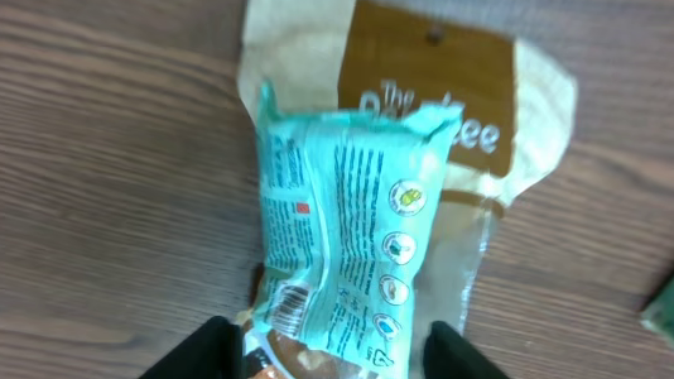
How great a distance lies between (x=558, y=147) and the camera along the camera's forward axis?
0.678 ft

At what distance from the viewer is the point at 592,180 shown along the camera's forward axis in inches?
8.45

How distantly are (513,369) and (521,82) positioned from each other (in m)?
0.169

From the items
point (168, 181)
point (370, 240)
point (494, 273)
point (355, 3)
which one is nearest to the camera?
point (370, 240)

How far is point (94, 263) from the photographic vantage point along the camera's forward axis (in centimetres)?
22.1

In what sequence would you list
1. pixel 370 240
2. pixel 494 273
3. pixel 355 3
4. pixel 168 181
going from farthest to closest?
pixel 494 273, pixel 168 181, pixel 355 3, pixel 370 240

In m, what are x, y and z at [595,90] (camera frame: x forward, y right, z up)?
(0.202, 0.126, 0.048)

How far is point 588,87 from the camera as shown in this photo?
0.661ft

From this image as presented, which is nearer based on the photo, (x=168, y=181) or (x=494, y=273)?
(x=168, y=181)

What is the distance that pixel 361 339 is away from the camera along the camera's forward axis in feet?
0.479

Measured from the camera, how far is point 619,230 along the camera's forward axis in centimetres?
22.3

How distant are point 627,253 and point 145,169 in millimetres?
263

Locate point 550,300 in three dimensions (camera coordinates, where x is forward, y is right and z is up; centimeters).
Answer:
(23.4, 12.2, -6.3)

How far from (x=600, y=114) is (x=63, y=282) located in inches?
11.72

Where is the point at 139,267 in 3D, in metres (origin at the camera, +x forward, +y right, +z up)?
(0.222, -0.109, -0.043)

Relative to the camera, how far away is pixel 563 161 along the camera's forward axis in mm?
211

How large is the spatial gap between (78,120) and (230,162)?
0.251 ft

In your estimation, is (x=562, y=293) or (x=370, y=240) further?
(x=562, y=293)

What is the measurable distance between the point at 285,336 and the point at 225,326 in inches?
2.89

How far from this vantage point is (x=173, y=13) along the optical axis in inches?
7.35

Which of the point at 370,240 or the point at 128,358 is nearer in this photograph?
the point at 370,240

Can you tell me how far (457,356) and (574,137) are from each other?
17.6 centimetres

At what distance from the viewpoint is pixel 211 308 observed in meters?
0.230
